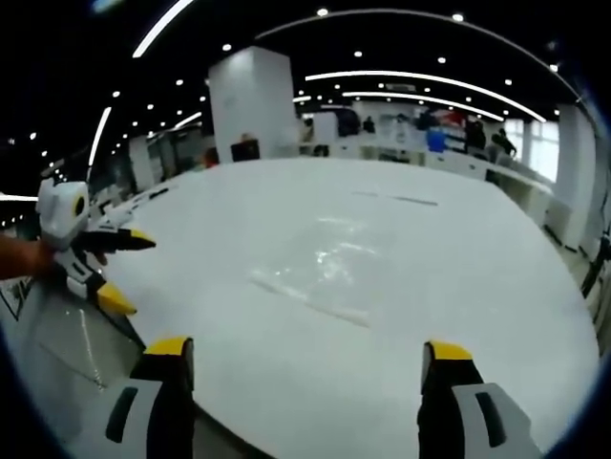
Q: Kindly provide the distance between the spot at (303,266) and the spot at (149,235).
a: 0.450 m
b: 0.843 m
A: a
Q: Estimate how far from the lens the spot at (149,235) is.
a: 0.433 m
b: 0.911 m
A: a
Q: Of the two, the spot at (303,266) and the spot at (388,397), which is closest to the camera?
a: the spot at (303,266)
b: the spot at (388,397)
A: b
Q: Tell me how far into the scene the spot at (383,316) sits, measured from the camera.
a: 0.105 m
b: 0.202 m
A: b
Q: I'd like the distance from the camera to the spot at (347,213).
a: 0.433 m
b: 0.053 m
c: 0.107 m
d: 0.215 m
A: a
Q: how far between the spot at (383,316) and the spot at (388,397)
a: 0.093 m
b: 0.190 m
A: a
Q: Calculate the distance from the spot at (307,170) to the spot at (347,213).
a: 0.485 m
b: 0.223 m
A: a
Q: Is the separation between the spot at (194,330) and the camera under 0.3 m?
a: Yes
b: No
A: a
